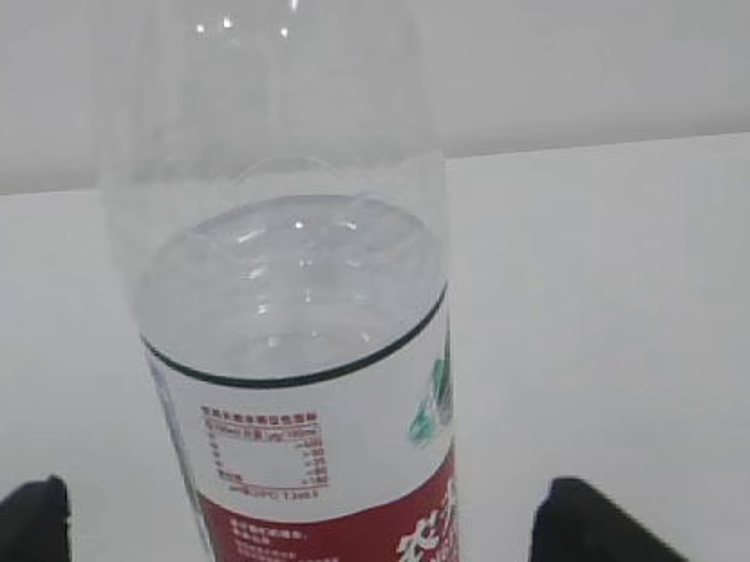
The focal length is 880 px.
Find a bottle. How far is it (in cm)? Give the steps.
Position in the image: (340, 250)
Edge pixels: (141, 334), (446, 323)
Span in pixels = sqrt((446 - 141)^2 + (334 - 323)^2) = 305 px
Real span: about 5.7 cm
Depth = focal length * real span / span in pixels = 880 * 5.7 / 305 = 16.4 cm
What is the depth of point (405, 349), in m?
0.160
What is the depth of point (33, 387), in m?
0.363
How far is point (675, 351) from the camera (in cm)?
33.2
